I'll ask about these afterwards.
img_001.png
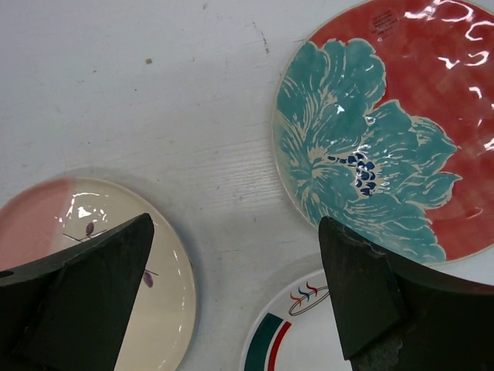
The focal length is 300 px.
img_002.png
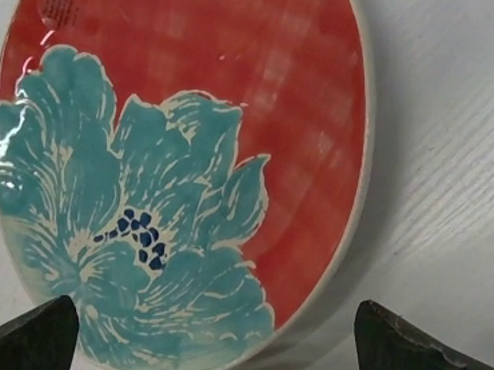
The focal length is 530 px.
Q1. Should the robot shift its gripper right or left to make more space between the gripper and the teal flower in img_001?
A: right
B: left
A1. B

